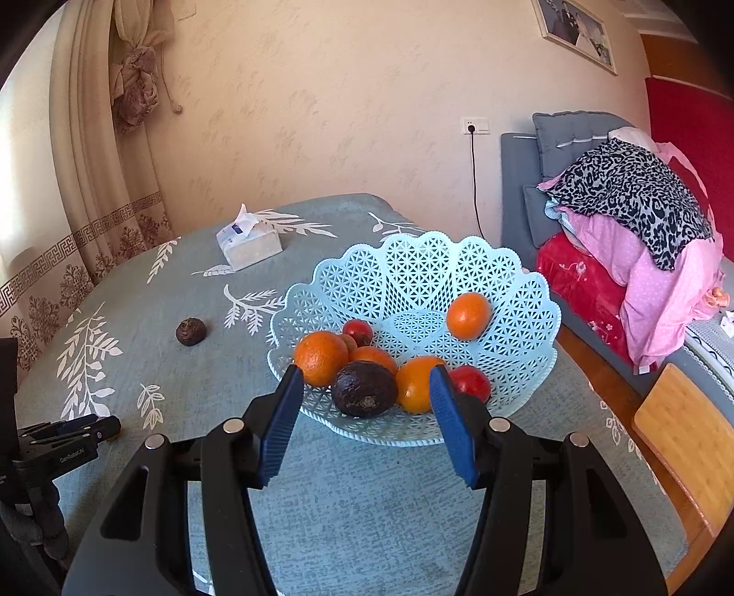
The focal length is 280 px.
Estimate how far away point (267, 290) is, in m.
0.357
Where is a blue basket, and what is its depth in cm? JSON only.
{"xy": [401, 286], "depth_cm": 28.6}
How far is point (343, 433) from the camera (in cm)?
13.0
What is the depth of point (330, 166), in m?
1.127
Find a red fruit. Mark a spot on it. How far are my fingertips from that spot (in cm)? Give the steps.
Where the fingertips would meet: at (366, 378), depth ~ 12.9 cm
Red fruit: at (355, 328), depth ~ 23.6 cm
Ahead = object depth - fingertip depth = 23.6 - 12.9 = 10.7 cm
Right of the fingertips ~ -0.8 cm
Down from the fingertips ~ -1.4 cm
Straight-line distance = sqrt(ahead**2 + right**2 + down**2) = sqrt(10.7**2 + (-0.8)**2 + (-1.4)**2) = 10.8 cm
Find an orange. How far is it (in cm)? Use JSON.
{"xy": [414, 396], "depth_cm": 16.9}
